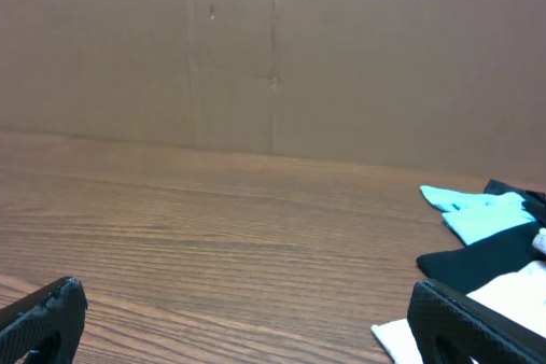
Question: How far does the fabric at (x=463, y=267) sit from the gripper fingertips?
A) 54 centimetres
B) 35 centimetres
Answer: B

